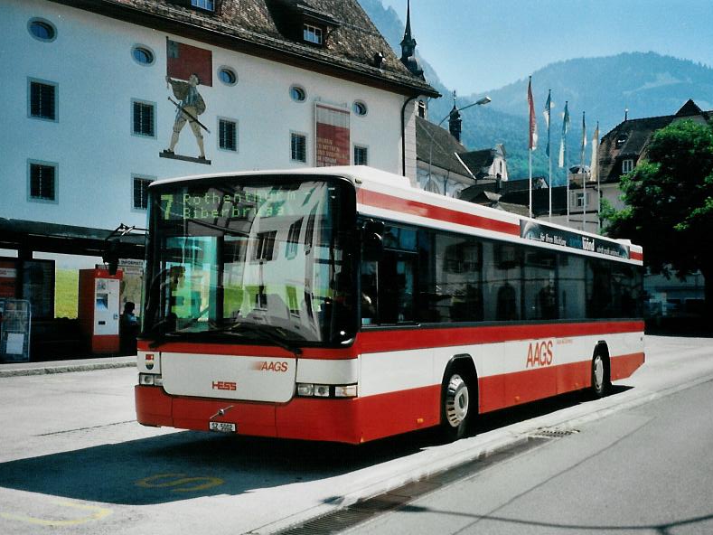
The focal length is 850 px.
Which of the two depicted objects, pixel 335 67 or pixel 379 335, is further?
pixel 335 67

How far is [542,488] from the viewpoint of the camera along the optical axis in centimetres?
744

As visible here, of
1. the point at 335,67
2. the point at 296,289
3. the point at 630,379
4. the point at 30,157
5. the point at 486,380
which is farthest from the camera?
the point at 335,67

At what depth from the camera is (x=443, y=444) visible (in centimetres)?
988

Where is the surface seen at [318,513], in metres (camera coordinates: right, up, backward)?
(-0.29, -1.87, -6.43)

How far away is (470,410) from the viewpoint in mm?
10367

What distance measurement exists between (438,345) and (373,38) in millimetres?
34612

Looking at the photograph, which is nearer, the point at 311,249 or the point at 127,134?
the point at 311,249

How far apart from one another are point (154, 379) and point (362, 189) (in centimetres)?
287

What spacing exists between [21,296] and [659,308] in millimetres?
50443

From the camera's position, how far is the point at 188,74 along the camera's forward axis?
105ft

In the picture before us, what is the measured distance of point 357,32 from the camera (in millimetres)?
40751

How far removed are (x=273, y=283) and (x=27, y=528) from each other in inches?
120

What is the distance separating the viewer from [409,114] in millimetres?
41454

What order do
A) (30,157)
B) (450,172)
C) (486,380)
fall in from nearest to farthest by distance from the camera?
(486,380) → (30,157) → (450,172)

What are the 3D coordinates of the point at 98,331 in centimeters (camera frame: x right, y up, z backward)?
(-744, -183, -2445)

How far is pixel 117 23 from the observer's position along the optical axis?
30.0 m

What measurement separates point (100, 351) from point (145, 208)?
7451 millimetres

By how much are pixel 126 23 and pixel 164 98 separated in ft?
9.51

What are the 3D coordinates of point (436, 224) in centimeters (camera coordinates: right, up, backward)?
(91, 49, -966)

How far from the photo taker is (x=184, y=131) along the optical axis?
32.1 metres

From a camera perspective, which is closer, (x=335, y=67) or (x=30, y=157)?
(x=30, y=157)

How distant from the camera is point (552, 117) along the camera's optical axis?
49.9 meters
